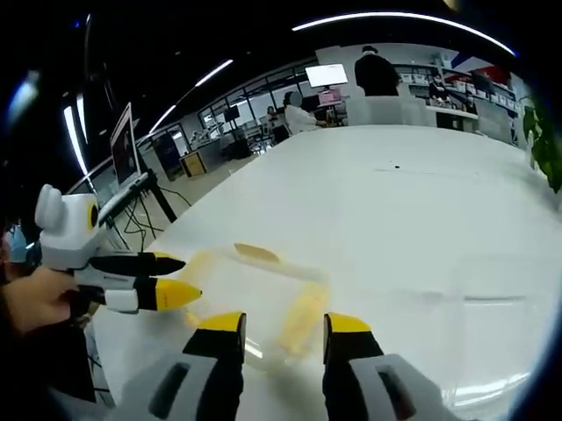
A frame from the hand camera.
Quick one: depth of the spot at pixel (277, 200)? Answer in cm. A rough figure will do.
34 centimeters

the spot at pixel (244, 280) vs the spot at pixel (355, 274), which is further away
the spot at pixel (244, 280)

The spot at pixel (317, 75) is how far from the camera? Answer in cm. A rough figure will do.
178 centimeters

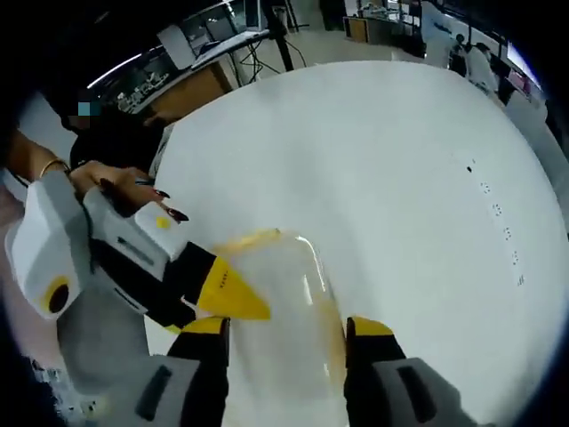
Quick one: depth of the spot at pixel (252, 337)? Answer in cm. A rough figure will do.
17 centimeters

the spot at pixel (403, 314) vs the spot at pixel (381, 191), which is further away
the spot at pixel (381, 191)

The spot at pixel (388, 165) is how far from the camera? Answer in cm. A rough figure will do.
21 centimeters

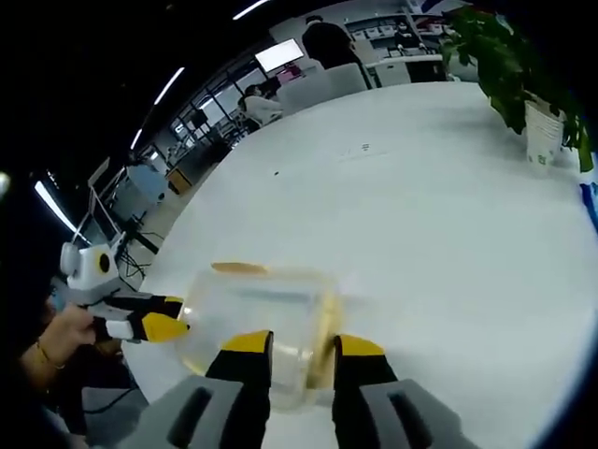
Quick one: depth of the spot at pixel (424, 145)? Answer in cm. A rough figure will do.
27 centimeters

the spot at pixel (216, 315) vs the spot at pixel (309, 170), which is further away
the spot at pixel (309, 170)

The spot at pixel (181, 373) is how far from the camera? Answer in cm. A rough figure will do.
21 centimeters

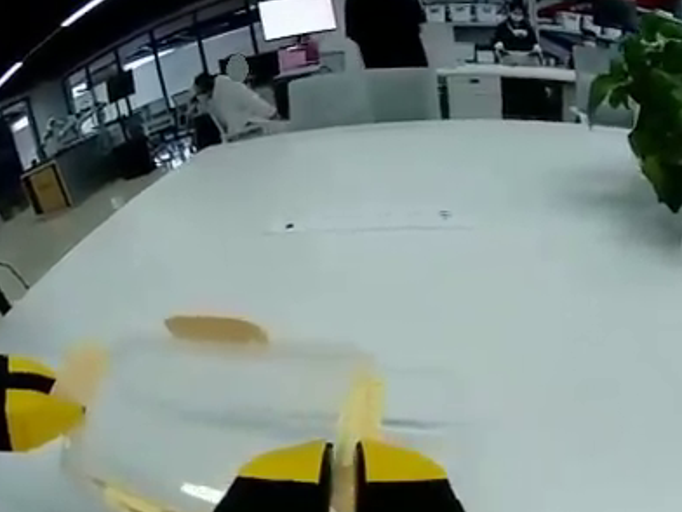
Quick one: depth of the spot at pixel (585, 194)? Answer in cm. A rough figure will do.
47 centimeters

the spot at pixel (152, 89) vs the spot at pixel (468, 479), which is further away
the spot at pixel (152, 89)

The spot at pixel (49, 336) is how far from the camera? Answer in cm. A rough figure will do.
36 centimeters

